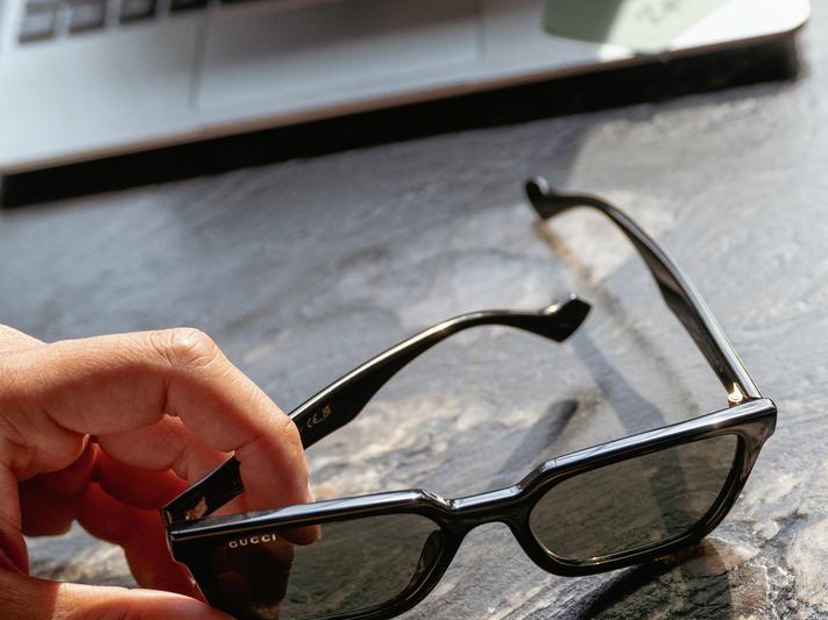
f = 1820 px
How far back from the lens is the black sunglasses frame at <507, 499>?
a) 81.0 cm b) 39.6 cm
b
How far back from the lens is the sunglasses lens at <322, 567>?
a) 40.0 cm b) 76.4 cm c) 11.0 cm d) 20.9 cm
a
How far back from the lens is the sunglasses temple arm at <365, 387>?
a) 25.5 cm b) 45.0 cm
b
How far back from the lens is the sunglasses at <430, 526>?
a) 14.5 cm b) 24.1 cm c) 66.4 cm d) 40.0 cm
d
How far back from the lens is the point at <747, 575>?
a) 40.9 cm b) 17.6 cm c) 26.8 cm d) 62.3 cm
a
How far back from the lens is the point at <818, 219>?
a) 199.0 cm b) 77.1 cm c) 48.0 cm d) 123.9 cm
c
